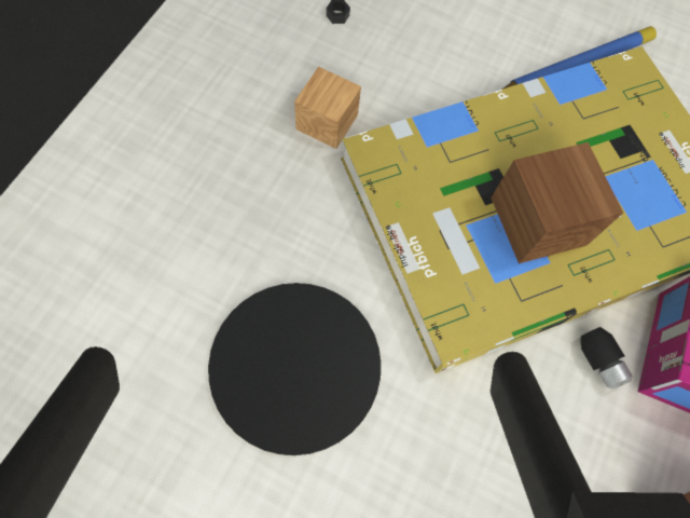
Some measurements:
true distance the book at [460, 228] to the coaster at [294, 369]: 5 inches
the coaster at [294, 369] observed depth: 14 inches
the spot at [182, 5] distance from viewpoint: 18 inches
the plug at [606, 357] distance from lens: 14 inches
depth to the cube at [554, 202]: 13 inches
nearest to cam (the book at [460, 228]|the pen at [592, 54]): the book
range to the nut at [337, 7]: 18 inches
the spot at [565, 82] camera depth: 16 inches
